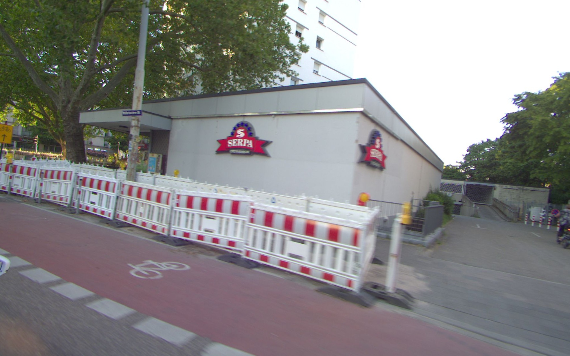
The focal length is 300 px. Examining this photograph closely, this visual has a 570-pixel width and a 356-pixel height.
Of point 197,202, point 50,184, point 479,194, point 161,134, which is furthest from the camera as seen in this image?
point 479,194

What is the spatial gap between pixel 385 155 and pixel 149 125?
32.4 ft

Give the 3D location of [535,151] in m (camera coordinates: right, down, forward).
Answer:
(16.98, -1.75, 19.95)

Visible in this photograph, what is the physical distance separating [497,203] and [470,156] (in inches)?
1317

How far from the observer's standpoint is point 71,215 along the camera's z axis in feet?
25.9

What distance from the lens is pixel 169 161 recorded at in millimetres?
13680

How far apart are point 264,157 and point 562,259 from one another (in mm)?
10236

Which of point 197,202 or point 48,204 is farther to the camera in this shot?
point 48,204

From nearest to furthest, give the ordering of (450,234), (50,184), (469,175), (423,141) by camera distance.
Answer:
(50,184) → (450,234) → (423,141) → (469,175)

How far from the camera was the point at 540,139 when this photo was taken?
65.6 feet

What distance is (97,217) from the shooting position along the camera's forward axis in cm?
802

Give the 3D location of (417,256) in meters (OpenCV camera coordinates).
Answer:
(3.23, 1.85, 7.15)

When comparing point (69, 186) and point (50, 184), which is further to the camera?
point (50, 184)

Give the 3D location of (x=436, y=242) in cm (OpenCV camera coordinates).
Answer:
(494, 203, 957)

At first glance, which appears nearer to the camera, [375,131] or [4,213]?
[4,213]

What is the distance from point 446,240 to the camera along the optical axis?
35.8 feet

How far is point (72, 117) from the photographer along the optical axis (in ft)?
52.4

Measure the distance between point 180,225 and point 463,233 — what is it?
12738mm

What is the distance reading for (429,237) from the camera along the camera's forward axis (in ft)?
30.2

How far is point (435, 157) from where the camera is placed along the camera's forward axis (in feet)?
71.5

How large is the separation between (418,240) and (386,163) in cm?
305

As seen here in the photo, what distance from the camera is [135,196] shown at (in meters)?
7.12

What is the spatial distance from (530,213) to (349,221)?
34.4m
